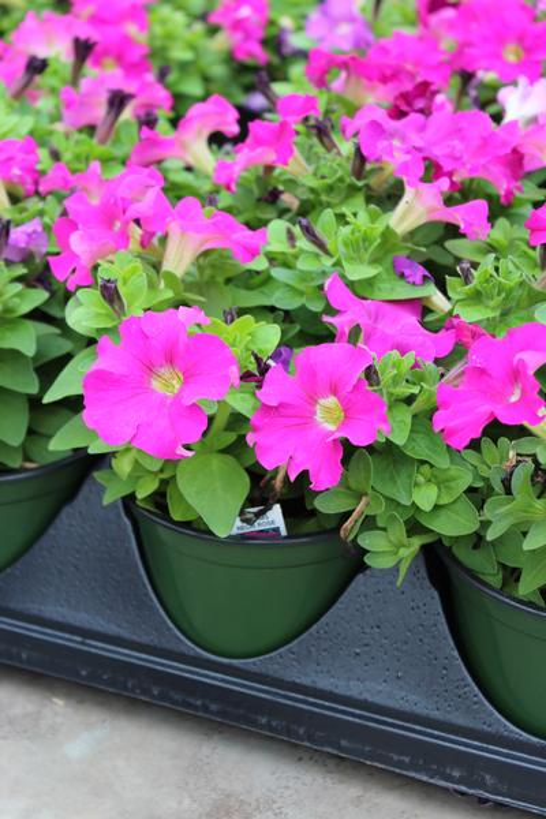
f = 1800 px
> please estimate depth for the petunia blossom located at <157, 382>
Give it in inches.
Roughly 33.8 inches
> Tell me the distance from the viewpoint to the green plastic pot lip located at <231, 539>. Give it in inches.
Roughly 35.4 inches
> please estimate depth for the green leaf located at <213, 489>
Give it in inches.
Roughly 34.8 inches
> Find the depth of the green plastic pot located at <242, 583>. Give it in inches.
Roughly 36.4 inches
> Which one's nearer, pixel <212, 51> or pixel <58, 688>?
Pixel <58, 688>
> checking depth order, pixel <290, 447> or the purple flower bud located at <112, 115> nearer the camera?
Pixel <290, 447>
